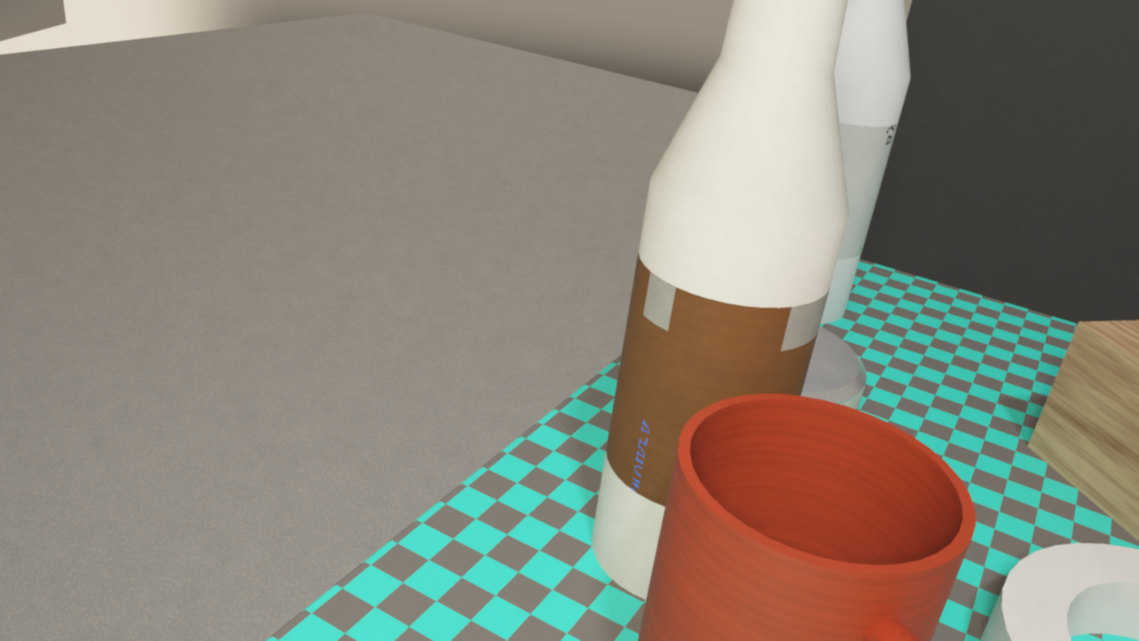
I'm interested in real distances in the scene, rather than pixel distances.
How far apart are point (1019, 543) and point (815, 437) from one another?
0.162 metres

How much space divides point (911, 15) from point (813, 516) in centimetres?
73.9

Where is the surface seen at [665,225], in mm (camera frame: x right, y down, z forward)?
(28, -27, 269)

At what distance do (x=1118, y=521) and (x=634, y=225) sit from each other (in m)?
2.878

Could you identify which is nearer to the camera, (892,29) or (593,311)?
(892,29)

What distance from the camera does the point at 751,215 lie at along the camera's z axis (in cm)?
25.4

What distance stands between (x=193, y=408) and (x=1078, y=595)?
1.916 metres

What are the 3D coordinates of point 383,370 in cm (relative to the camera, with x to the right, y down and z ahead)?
(-43.7, 11.8, 219.1)

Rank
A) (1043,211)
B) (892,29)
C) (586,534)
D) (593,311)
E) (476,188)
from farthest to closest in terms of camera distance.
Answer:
1. (476,188)
2. (593,311)
3. (1043,211)
4. (892,29)
5. (586,534)

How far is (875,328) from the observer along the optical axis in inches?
21.06

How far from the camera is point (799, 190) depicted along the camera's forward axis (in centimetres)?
25.4

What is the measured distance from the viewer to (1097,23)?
805 mm

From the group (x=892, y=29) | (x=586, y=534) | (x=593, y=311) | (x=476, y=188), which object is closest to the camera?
(x=586, y=534)

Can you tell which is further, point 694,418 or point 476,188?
point 476,188

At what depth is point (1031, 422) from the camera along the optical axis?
45.8cm

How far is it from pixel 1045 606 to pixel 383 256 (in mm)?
2575

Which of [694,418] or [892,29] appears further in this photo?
[892,29]

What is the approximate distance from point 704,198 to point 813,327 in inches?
2.20

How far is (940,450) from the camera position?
426mm

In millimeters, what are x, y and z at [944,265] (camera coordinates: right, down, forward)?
(379, -56, 941)

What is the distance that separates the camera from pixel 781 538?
281 millimetres

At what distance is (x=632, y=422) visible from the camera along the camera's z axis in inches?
11.76

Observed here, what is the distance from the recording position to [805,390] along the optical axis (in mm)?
389
